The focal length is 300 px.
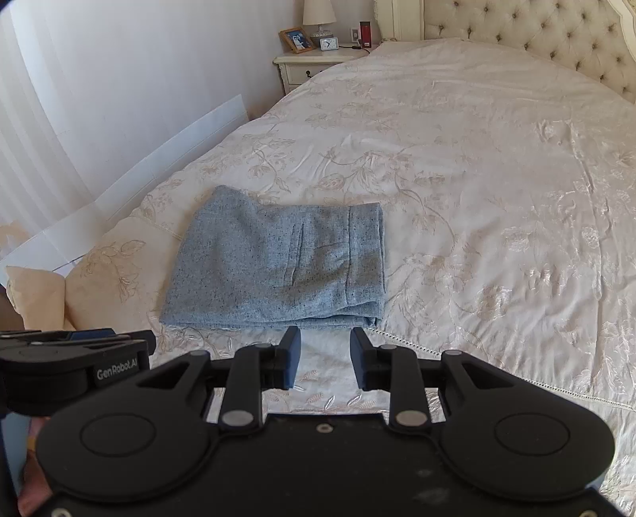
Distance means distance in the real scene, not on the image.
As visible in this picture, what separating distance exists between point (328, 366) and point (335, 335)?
41 millimetres

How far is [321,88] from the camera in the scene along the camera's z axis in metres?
0.849

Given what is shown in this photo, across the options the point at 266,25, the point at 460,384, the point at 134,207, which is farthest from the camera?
the point at 266,25

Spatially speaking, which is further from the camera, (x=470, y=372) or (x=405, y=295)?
(x=405, y=295)

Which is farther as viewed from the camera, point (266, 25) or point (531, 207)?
point (266, 25)

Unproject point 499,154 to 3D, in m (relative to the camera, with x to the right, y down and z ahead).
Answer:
(0.386, -0.247, 0.555)

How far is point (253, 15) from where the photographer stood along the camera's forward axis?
1198 mm

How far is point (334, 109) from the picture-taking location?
0.736 meters

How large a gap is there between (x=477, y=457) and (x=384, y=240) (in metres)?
0.406

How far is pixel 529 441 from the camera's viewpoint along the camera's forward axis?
1.66 inches

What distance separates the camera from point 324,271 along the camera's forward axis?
365 millimetres

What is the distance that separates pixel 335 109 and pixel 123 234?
61.0 centimetres

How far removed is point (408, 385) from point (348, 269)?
0.287 meters

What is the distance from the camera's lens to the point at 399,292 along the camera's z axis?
1.263 ft

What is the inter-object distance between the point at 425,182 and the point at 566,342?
0.363m

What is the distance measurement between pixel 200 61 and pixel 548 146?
1.467 m

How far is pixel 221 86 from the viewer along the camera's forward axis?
50.34 inches

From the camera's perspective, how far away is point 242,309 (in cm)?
33.5

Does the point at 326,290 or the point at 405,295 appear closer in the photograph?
the point at 326,290

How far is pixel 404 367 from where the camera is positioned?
0.083m

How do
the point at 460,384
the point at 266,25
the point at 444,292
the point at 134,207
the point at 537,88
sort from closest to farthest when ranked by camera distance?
the point at 460,384, the point at 444,292, the point at 537,88, the point at 134,207, the point at 266,25

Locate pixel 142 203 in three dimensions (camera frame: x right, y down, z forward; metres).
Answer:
(-0.413, -0.135, 0.561)

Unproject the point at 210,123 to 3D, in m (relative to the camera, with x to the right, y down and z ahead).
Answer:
(-0.599, -0.724, 1.323)
